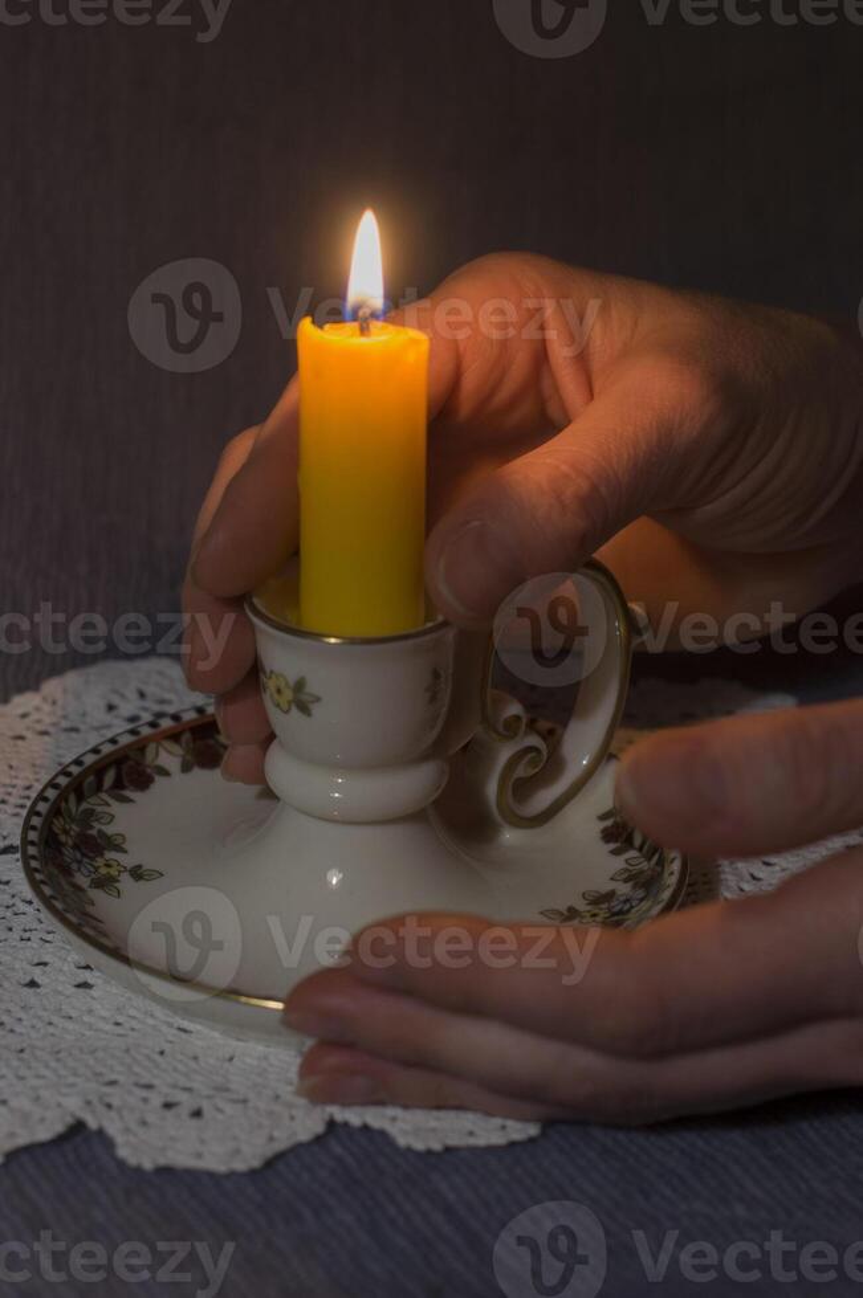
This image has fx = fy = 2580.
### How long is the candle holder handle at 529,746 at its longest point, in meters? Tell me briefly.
0.058 metres.

